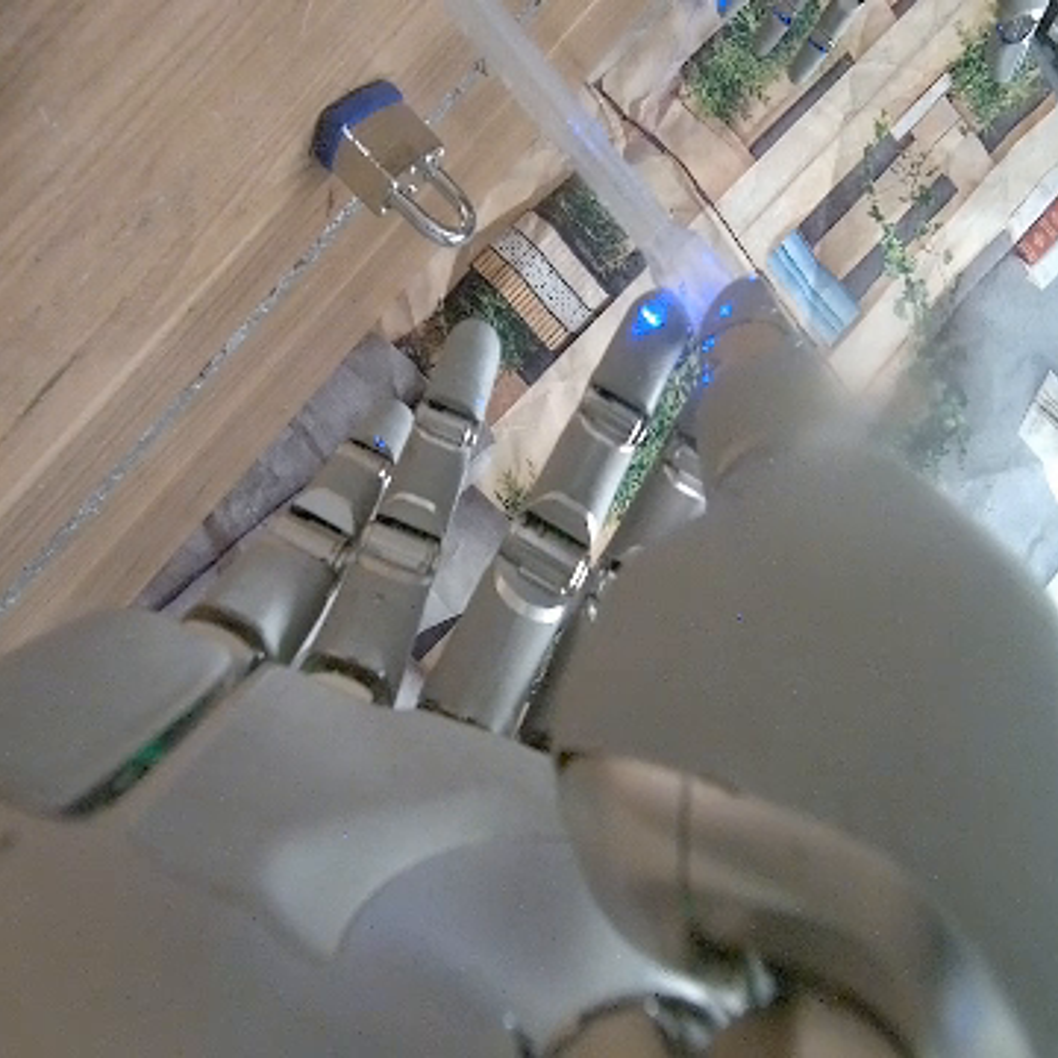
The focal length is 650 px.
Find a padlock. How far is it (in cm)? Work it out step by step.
Position in the image: (377, 145)
Edge pixels: (362, 201), (435, 141)
Size in pixels = √((435 − 362)² + (201 − 141)²) = 94 px
True size ≈ 4.7 cm
Depth = focal length × true size / size in pixels = 650 × 4.7 / 94 = 32.5 cm
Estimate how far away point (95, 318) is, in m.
0.25
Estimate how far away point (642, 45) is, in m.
0.72
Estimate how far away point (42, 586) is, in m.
0.40
